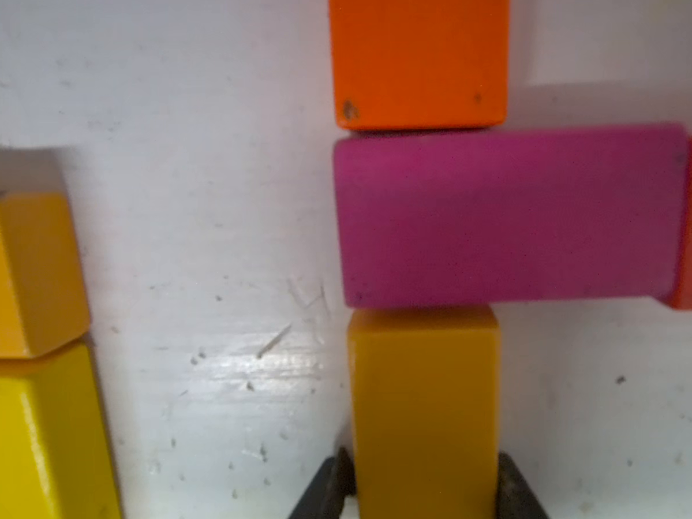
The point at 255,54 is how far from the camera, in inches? 3.1 in.
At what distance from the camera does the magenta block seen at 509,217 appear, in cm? 6.4 cm.
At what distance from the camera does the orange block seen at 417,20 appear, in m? 0.060 m.
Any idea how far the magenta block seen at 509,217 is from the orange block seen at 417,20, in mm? 33 mm.
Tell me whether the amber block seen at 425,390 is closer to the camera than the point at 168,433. Yep.
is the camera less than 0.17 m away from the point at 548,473 Yep.
